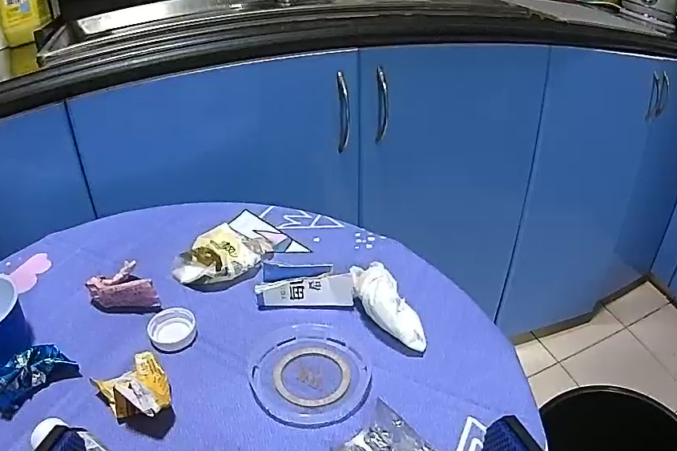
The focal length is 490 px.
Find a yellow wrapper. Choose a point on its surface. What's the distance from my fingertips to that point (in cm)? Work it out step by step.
Where the fingertips would meet: pixel (289, 419), depth ~ 12.9 cm
Yellow wrapper: pixel (135, 392), depth ~ 30.0 cm
Forward = object depth - fingertip depth = 30.0 - 12.9 = 17.1 cm
Right of the fingertips ~ -9.7 cm
Down from the fingertips ~ 3.3 cm
Total distance = sqrt(forward**2 + right**2 + down**2) = sqrt(17.1**2 + (-9.7)**2 + 3.3**2) = 19.9 cm
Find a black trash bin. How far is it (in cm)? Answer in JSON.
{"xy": [626, 440], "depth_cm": 40.1}
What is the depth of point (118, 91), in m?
0.514
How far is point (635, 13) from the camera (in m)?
1.006
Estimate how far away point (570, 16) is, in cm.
71.2
